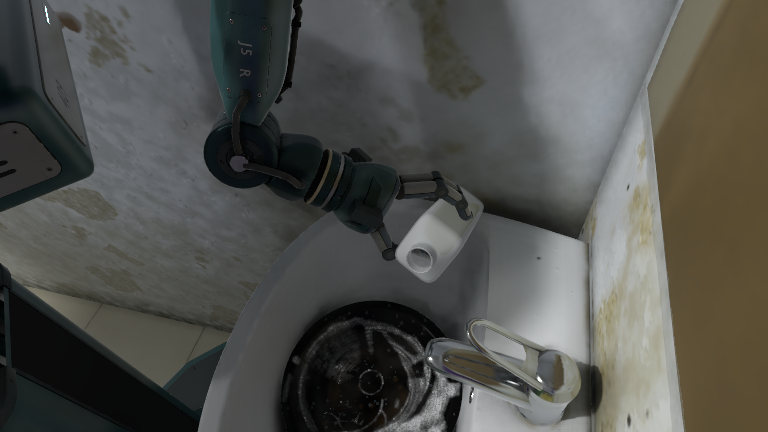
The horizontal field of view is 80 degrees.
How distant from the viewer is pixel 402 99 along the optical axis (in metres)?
0.575

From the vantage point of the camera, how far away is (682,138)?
339 mm

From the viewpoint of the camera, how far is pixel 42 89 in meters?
0.307

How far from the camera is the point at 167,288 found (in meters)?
1.305

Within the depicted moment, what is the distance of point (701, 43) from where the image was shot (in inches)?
13.02

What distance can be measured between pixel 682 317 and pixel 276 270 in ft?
1.540

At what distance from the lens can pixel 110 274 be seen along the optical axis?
4.382 ft

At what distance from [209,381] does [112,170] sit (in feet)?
1.834

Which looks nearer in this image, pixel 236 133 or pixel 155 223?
pixel 236 133

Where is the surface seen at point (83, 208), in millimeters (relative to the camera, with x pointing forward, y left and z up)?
(1045, 686, 17)

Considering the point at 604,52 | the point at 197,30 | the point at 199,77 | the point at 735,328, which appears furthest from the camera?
the point at 199,77

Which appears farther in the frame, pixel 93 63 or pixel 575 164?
pixel 93 63

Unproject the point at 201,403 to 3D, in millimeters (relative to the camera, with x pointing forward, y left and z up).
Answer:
(1094, 436, -448)

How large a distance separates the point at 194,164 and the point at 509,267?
0.557 m

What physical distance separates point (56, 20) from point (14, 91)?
0.813ft

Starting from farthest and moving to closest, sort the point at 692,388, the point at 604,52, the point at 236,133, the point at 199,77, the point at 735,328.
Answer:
the point at 199,77 > the point at 604,52 > the point at 236,133 > the point at 692,388 > the point at 735,328

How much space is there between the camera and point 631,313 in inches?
16.01

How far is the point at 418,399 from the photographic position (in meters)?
0.594

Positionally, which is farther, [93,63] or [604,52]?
[93,63]

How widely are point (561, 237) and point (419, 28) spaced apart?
330 millimetres

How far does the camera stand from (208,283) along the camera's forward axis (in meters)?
1.199

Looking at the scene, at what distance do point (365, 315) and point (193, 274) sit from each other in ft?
2.277

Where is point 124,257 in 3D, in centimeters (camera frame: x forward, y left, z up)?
(120.8, 68.5, -10.9)
